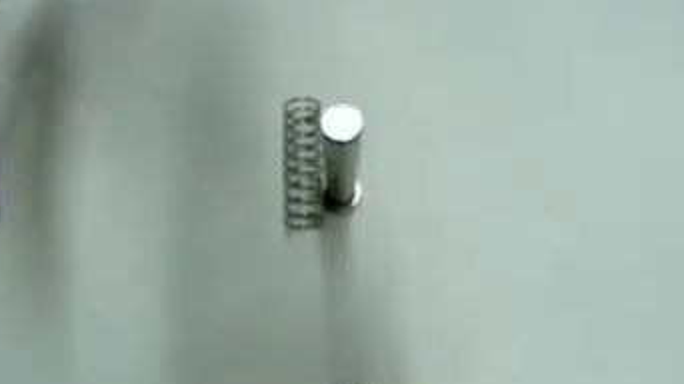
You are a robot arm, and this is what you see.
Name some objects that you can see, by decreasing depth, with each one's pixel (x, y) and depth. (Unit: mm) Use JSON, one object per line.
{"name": "metal coil spring", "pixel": [303, 161], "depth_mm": 166}
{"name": "silver metal cylinder", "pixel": [341, 125], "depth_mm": 113}

